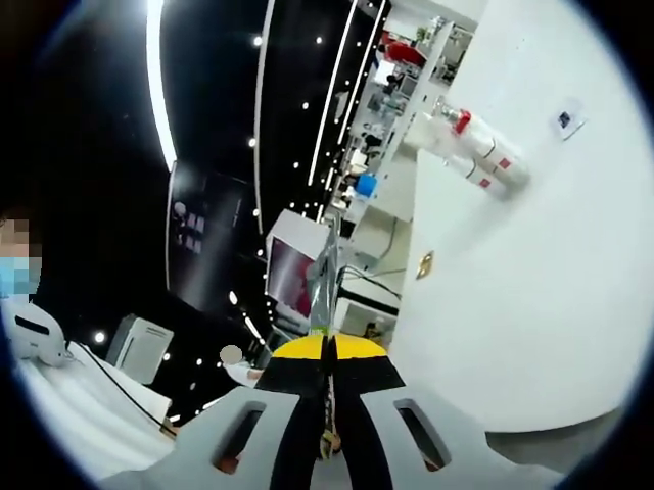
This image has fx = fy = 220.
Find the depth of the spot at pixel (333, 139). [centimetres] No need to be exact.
Approximately 535 centimetres.
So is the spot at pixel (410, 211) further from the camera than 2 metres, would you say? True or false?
true
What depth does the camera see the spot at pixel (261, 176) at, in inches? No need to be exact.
Depth: 149 inches.
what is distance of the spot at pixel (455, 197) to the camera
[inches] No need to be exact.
It's 18 inches away.
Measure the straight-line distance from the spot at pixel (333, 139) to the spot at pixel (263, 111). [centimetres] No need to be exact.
Around 290 centimetres.
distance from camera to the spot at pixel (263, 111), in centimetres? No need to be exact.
278 centimetres or so.
